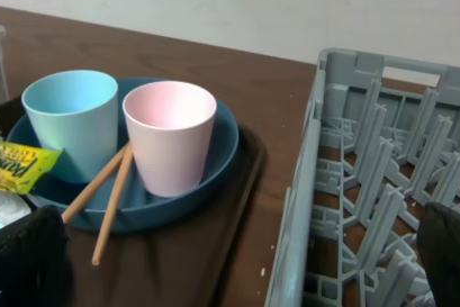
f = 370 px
If the image were rotated a full 360 degrees, which side would the light-blue cup located at (70, 100) be on, left or right?
A: right B: left
Answer: B
If this shot were displayed mirrored, like a selfie preview, is the pink cup located at (170, 106) on the right or left of the light-blue cup located at (70, 100)?
A: right B: left
Answer: B
If you covered the half of the photo that doesn't show the part of the dark-blue dish located at (147, 210), which half would stay visible, left or right?
A: right B: left
Answer: B
